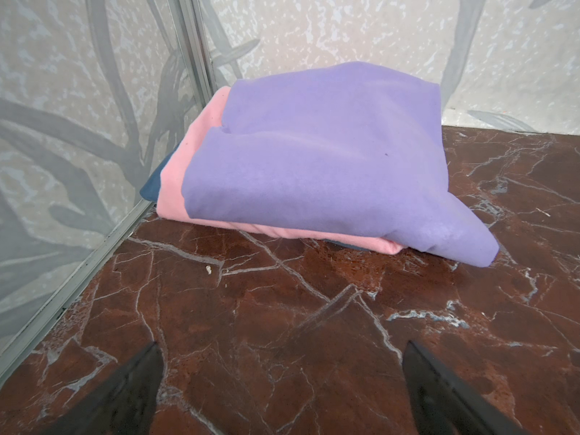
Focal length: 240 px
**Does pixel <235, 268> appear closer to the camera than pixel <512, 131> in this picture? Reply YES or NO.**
YES.

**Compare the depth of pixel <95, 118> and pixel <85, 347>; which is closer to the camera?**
The closer one is pixel <85, 347>.

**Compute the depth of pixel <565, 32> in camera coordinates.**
The depth is 30.7 cm.

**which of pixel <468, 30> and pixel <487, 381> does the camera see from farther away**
Pixel <468, 30> is farther.

